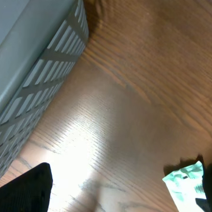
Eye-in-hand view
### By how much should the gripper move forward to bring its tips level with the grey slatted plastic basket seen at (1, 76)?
I'd say 35 mm.

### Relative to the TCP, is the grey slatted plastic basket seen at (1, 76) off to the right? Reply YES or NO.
NO

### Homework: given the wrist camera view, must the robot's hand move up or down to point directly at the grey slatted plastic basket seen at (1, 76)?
It's up.

